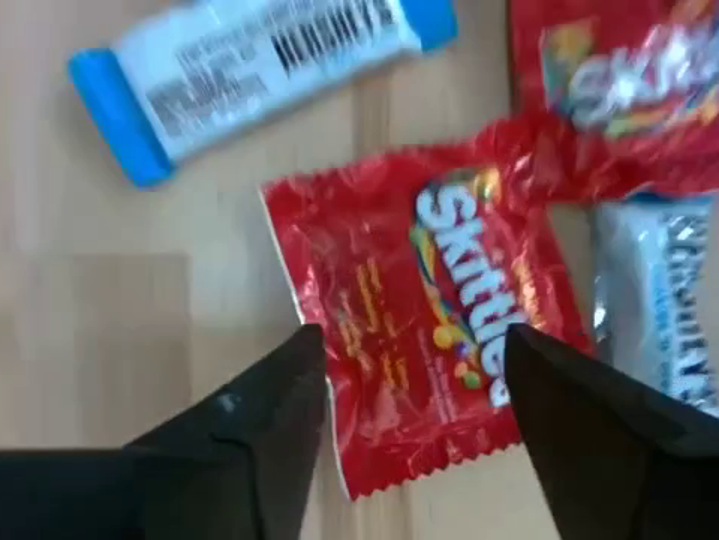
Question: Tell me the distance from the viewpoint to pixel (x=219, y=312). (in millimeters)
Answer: around 128mm

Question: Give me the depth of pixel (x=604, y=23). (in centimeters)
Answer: around 11.4cm

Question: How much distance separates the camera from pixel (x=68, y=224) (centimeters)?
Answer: around 12.7cm

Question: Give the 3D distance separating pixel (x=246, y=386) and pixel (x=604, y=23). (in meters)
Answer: around 0.115m

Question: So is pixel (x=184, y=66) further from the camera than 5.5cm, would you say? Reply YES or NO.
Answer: YES

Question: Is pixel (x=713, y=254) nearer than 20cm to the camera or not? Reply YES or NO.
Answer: YES

